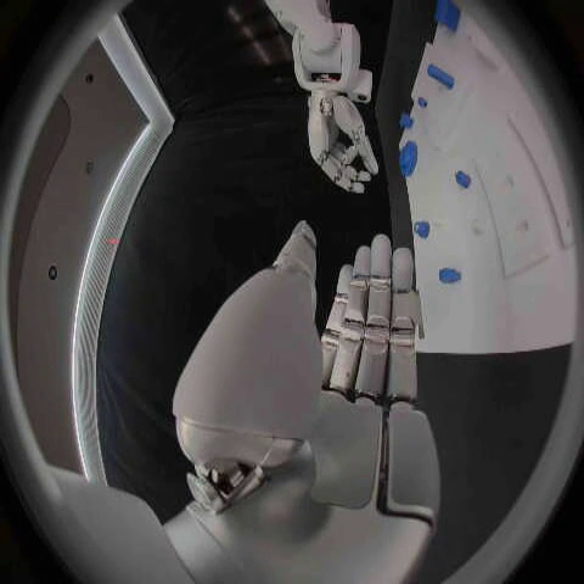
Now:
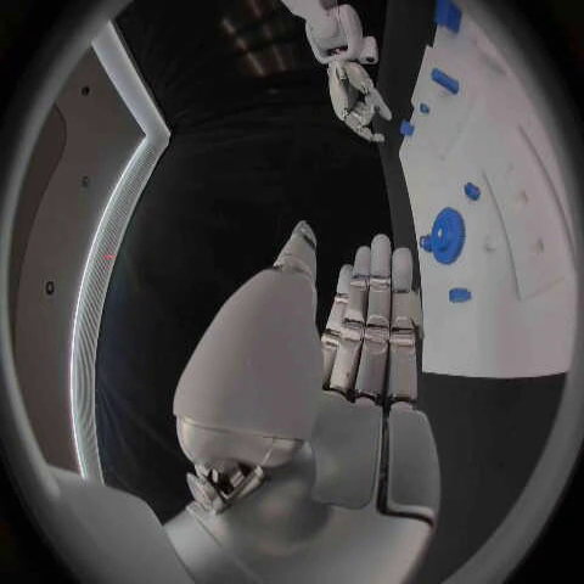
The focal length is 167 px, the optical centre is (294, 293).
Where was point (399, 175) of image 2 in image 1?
[398, 167]
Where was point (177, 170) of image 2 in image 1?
[180, 158]
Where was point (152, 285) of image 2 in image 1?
[154, 270]
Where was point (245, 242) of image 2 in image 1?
[246, 229]
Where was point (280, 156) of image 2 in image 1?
[283, 145]
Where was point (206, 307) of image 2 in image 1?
[207, 291]
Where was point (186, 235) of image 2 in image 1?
[189, 221]
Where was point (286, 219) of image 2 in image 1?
[287, 208]
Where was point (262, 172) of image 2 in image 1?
[265, 160]
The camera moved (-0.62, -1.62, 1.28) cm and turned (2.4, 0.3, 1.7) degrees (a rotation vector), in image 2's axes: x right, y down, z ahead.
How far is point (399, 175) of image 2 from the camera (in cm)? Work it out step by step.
In image 1: (398, 167)
Lens distortion: too large to triangulate
Depth ≈ 32.7 cm
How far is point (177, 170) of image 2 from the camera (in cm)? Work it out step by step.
In image 1: (180, 158)
Lens distortion: too large to triangulate
Depth ≈ 100.9 cm
